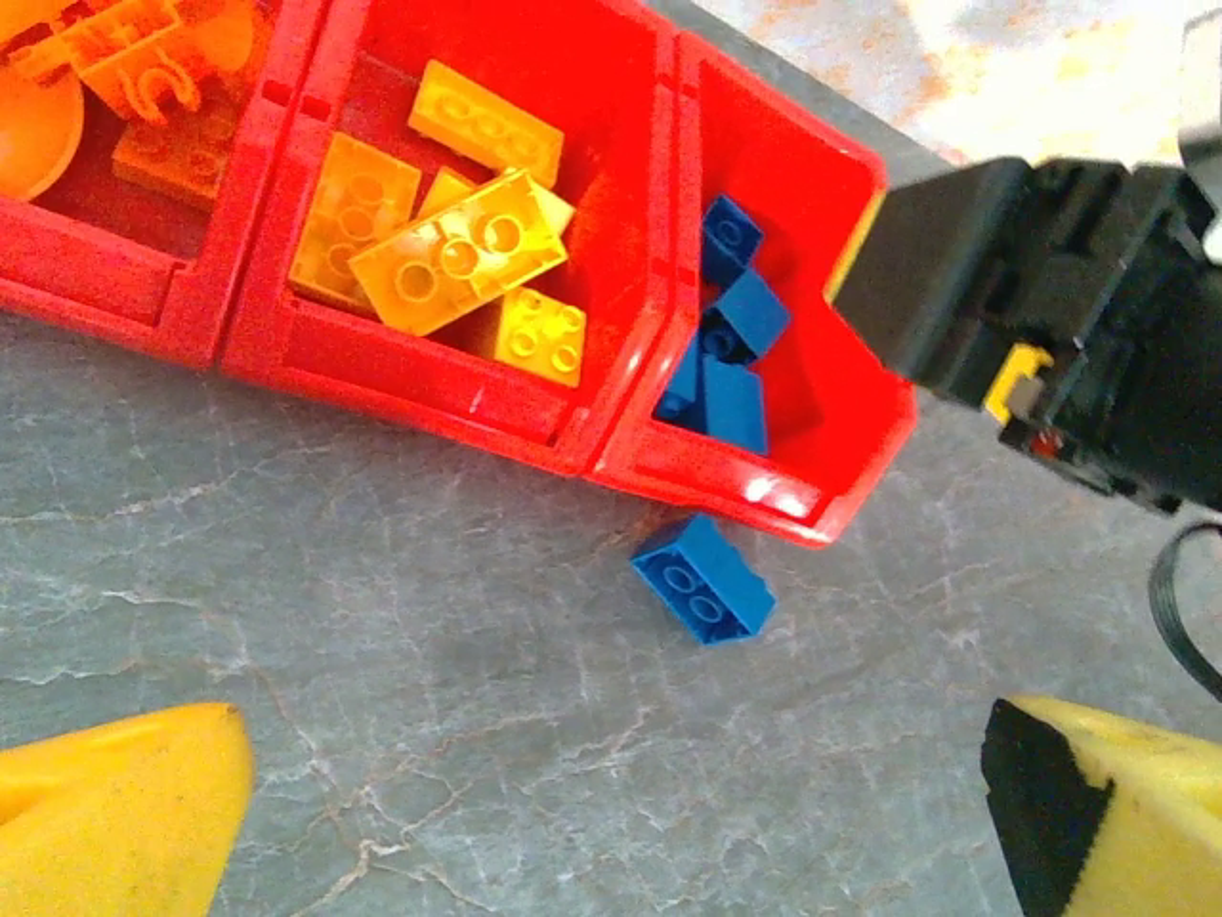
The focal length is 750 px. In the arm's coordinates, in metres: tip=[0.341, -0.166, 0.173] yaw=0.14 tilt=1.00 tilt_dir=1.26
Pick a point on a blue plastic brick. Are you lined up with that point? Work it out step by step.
Blue plastic brick: pixel (690, 564)
Going straight down, the gripper lands at: (308, 765)
Gap right in the picture ≈ 0.123 m
Gap up in the picture ≈ 0.073 m
Picture right, in the arm's axes = (cos(yaw), sin(yaw)) = (cos(0.14), sin(0.14)) = (0.990, 0.140)
Picture up, in the arm's axes = (-sin(yaw), cos(yaw)) = (-0.140, 0.990)
Move = gap right × picture right + gap up × picture up = 0.123 × (0.990, 0.140) + 0.073 × (-0.140, 0.990) = (0.112, 0.089) m
Target = tip + move = (0.341, -0.166) + (0.112, 0.089) = (0.453, -0.077) m
Length of the move = √(0.112² + 0.089²) = 0.143 m
Lined up (within 0.02 m)? 0.143 ≥ 0.02, so no
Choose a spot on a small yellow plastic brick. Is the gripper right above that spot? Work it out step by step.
Small yellow plastic brick: pixel (367, 190)
Going straight down, the gripper lands at: (308, 765)
Gap right in the picture ≈ -0.014 m (as if seen from straight overhead; perspective puts the point's pixel right of the landing spot)
Gap up in the picture ≈ 0.184 m
Picture right, in the arm's axes = (cos(yaw), sin(yaw)) = (cos(0.14), sin(0.14)) = (0.990, 0.140)
Picture up, in the arm's axes = (-sin(yaw), cos(yaw)) = (-0.140, 0.990)
Move = gap right × picture right + gap up × picture up = -0.014 × (0.990, 0.140) + 0.184 × (-0.140, 0.990) = (-0.040, 0.180) m
Target = tip + move = (0.341, -0.166) + (-0.040, 0.180) = (0.301, 0.014) m
Length of the move = √((-0.040)² + 0.180²) = 0.184 m
Lined up (within 0.02 m)? 0.184 ≥ 0.02, so no
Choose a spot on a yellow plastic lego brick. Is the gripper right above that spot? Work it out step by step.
Yellow plastic lego brick: pixel (455, 113)
Going straight down, the gripper lands at: (308, 765)
Gap right in the picture ≈ 0.017 m
Gap up in the picture ≈ 0.249 m
Picture right, in the arm's axes = (cos(yaw), sin(yaw)) = (cos(0.14), sin(0.14)) = (0.990, 0.140)
Picture up, in the arm's axes = (-sin(yaw), cos(yaw)) = (-0.140, 0.990)
Move = gap right × picture right + gap up × picture up = 0.017 × (0.990, 0.140) + 0.249 × (-0.140, 0.990) = (-0.018, 0.249) m
Target = tip + move = (0.341, -0.166) + (-0.018, 0.249) = (0.323, 0.083) m
Length of the move = √((-0.018)² + 0.249²) = 0.250 m
Lined up (within 0.02 m)? 0.250 ≥ 0.02, so no
